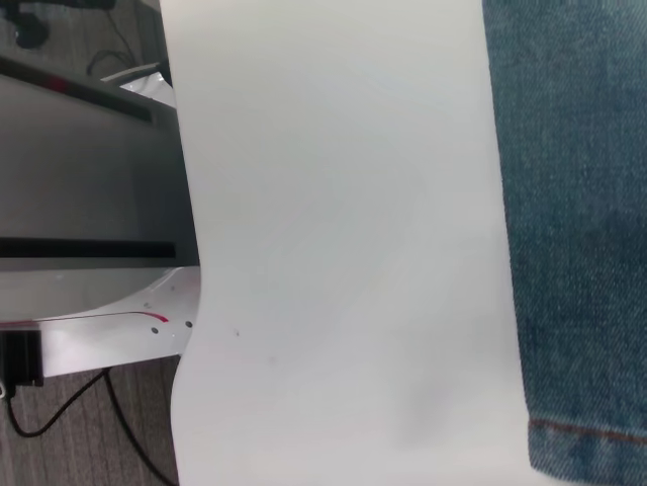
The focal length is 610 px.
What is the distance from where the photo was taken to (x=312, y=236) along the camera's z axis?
9.09 inches

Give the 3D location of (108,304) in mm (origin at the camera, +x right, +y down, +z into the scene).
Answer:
(-249, 66, 694)

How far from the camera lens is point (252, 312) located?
0.789ft

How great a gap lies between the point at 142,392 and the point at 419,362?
0.940m

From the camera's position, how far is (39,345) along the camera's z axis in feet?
2.789

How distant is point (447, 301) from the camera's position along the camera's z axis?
0.693ft

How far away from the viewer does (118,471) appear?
1.081 metres

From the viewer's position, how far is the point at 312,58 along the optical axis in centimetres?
23.1

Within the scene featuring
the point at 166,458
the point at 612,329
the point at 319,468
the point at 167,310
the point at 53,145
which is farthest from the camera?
the point at 166,458

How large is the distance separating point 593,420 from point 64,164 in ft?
1.544

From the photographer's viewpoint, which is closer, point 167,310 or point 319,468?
point 319,468

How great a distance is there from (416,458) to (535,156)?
0.110m

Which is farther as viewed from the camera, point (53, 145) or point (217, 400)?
point (53, 145)

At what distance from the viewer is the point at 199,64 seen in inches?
9.87

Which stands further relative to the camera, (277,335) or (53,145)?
(53,145)

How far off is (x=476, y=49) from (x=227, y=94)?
9.8 cm

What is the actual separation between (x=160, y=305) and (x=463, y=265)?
2.054 feet

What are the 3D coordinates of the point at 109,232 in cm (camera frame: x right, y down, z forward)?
(-19.8, -1.2, 55.3)

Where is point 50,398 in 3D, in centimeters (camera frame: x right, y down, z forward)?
(-51.3, 28.1, 113.4)

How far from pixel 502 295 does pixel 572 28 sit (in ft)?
0.286

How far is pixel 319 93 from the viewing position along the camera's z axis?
230mm

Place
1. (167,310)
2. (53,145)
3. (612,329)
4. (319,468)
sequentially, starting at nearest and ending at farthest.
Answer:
(612,329)
(319,468)
(53,145)
(167,310)

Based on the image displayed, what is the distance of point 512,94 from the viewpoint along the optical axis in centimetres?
20.2
